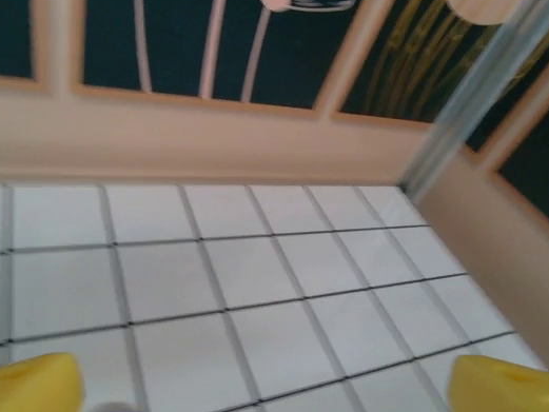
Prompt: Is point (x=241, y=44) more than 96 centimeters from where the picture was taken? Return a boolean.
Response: false

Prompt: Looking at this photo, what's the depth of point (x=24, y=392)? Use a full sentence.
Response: Along the camera's viewing axis, point (x=24, y=392) is 7.1 centimeters out.

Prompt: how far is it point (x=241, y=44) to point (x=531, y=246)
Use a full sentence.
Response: Measured point to point, point (x=241, y=44) and point (x=531, y=246) are 50.3 centimeters apart.

